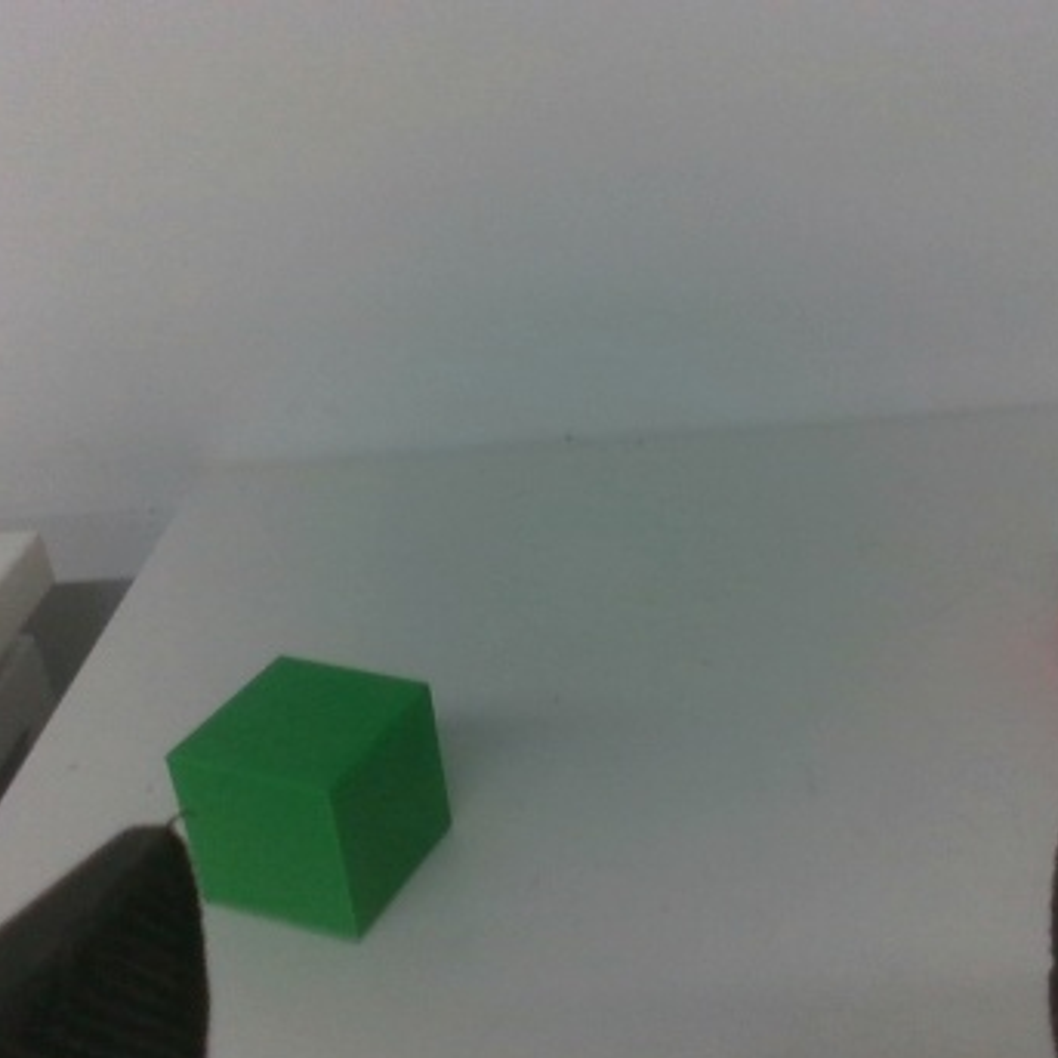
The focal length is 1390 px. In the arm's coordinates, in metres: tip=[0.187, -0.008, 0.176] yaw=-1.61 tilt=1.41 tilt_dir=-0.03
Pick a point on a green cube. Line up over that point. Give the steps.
Green cube: pixel (306, 769)
Going straight down, the gripper lands: below the picture
Offset right in the picture ~ -0.082 m
Offset up in the picture ~ 0.202 m
Picture right, in the arm's axes = (cos(yaw), sin(yaw)) = (cos(-1.61), sin(-1.61)) = (-0.039, -0.999)
Picture up, in the arm's axes = (-sin(yaw), cos(yaw)) = (0.999, -0.039)
Move = offset right * picture right + offset up * picture up = -0.082 * (-0.039, -0.999) + 0.202 * (0.999, -0.039) = (0.205, 0.074) m
Goal = tip + move = (0.187, -0.008) + (0.205, 0.074) = (0.392, 0.066) m
Length of the move = sqrt(0.205**2 + 0.074**2) = 0.218 m
Lined up already (within 0.02 m)? 0.218 >= 0.02, so no
